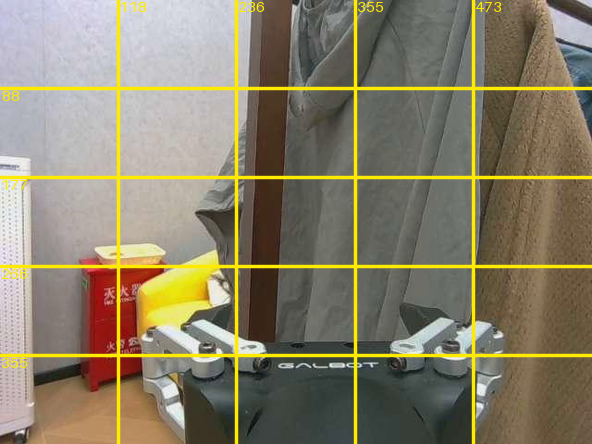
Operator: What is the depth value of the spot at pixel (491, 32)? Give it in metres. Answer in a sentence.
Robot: In camera coordinates, the spot at pixel (491, 32) has a depth of 0.32 meters.
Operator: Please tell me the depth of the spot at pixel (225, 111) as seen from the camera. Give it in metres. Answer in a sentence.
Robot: From the lens, the spot at pixel (225, 111) is about 2.16 meters away.
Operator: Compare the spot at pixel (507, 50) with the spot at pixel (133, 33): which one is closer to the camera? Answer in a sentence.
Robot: Comparing the spot at pixel (507, 50) with the spot at pixel (133, 33), the nearer to the camera is the spot at pixel (507, 50).
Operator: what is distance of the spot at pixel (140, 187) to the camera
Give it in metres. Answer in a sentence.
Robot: The spot at pixel (140, 187) sits 1.91 meters from the camera.
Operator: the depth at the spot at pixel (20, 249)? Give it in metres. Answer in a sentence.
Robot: From the lens, the spot at pixel (20, 249) is about 1.26 meters away.
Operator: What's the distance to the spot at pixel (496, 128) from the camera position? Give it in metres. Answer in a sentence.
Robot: The spot at pixel (496, 128) appears at a camera distance of 0.32 meters.
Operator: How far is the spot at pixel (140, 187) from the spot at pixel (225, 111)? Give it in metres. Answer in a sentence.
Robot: A string stretched from the spot at pixel (140, 187) to the spot at pixel (225, 111) would measure 0.67 meters.
